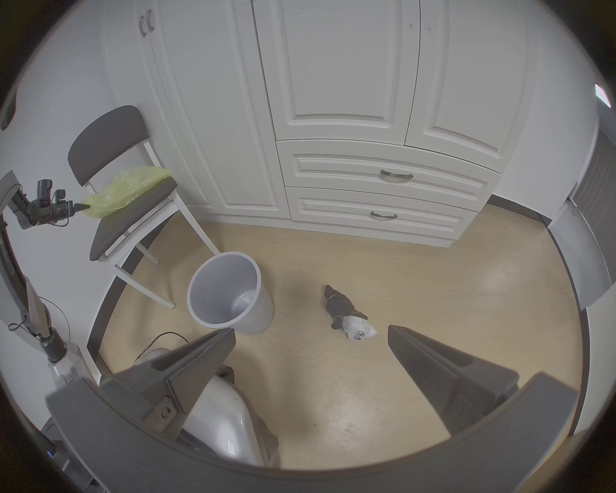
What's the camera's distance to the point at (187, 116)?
Measured from the camera, the point at (187, 116) is 417 mm away.
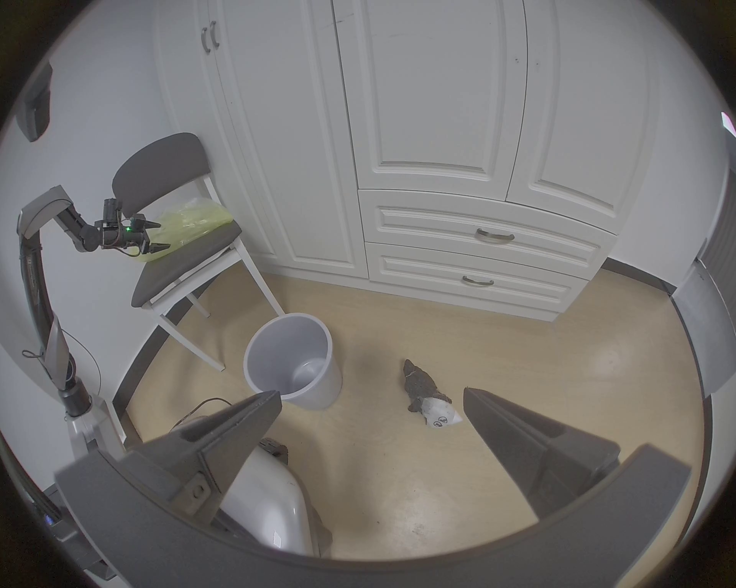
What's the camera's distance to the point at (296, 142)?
Measured from the camera, the point at (296, 142) is 453 mm away.
